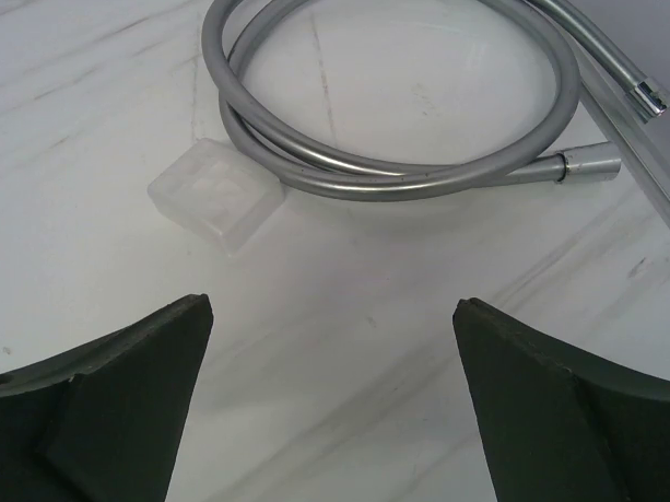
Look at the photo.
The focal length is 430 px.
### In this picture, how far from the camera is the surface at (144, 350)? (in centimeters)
Close to 10.0 centimeters.

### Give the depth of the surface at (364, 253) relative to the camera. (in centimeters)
The depth is 23.0 centimeters.

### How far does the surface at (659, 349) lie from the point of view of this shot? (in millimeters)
It's about 201 millimeters away.

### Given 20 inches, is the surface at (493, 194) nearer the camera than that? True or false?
True.

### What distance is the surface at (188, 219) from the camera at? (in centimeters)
Estimated at 23.1 centimeters.

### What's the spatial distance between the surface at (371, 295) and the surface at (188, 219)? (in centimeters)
roughly 10.5 centimeters

